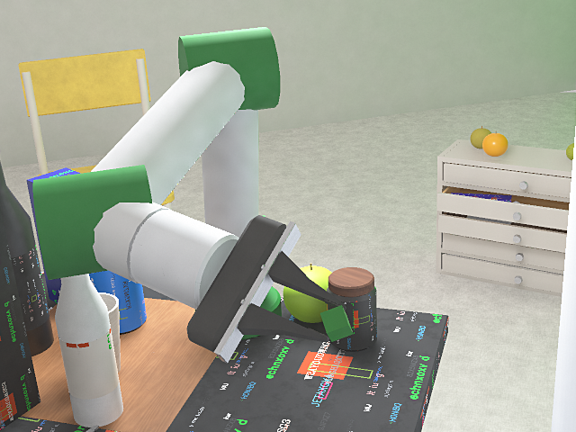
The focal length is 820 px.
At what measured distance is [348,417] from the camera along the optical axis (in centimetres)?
95.4

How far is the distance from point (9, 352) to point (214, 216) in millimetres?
301

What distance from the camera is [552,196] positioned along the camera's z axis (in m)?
2.652

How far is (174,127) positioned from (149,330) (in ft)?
1.420

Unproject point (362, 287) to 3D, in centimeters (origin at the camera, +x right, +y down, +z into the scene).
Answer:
(9.4, 9.1, 104.4)

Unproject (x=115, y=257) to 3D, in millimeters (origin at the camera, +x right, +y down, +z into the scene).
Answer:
(-150, 36, 707)

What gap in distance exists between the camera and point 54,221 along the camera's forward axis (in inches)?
27.81

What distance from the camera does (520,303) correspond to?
2.736m

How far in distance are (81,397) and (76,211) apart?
32.1cm

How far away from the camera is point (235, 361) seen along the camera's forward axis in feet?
3.529

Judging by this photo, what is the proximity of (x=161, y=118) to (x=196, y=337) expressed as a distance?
261 mm

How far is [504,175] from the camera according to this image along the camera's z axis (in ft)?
8.836

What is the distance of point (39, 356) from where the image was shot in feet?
3.644

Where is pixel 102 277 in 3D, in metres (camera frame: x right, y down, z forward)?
(-0.255, 0.085, 1.115)

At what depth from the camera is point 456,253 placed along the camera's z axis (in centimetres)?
290.2

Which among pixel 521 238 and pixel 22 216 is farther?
pixel 521 238

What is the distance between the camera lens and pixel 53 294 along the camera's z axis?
1.248 m

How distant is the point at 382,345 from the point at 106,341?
37.2 centimetres

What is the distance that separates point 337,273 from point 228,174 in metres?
0.203
